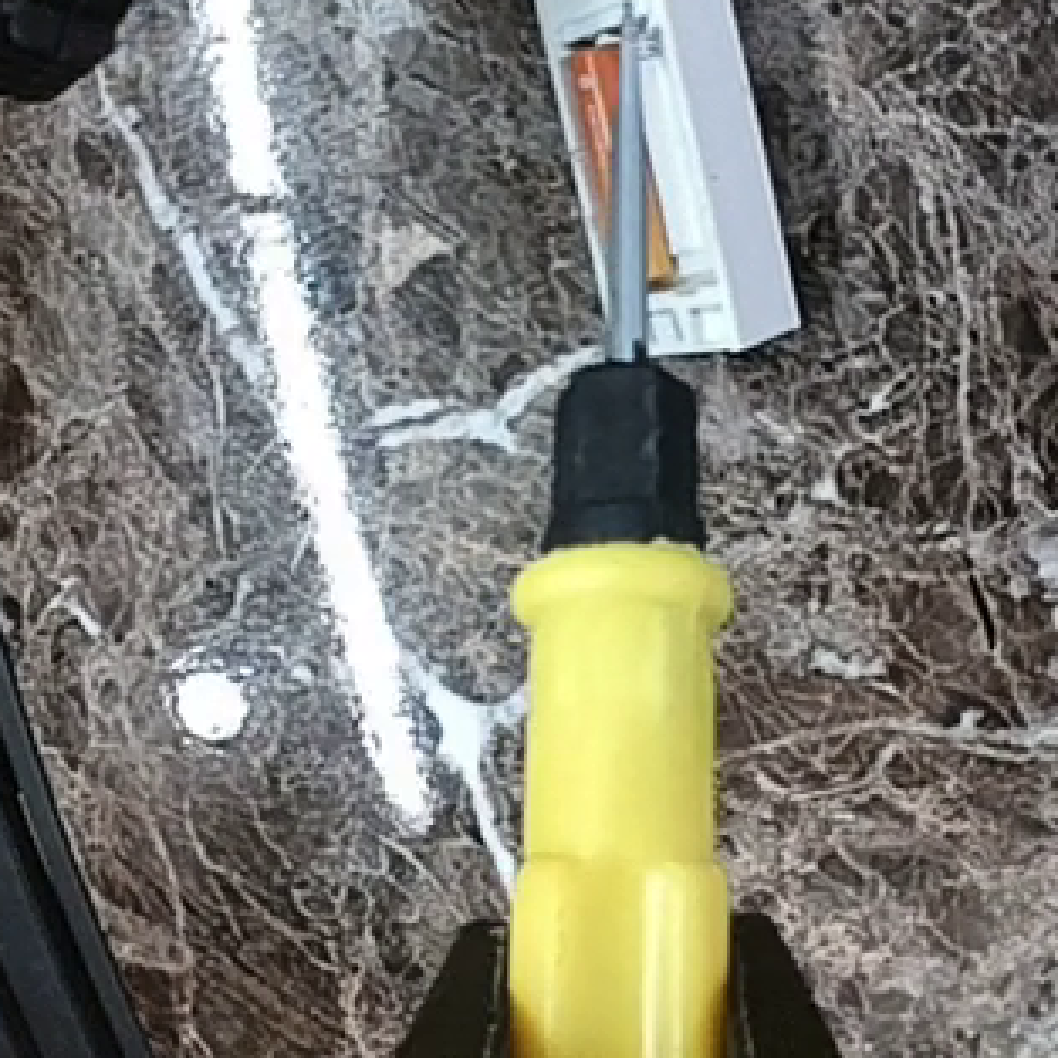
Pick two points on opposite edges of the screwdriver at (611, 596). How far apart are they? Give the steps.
Actual span: about 1.8 cm
Endpoints: (517, 595), (733, 599)
Span in the image = sqrt((733 - 517)^2 + (599 - 595)^2) = 216 px
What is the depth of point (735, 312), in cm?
19.6
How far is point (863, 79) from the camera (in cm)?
22.9
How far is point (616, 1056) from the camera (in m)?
0.073
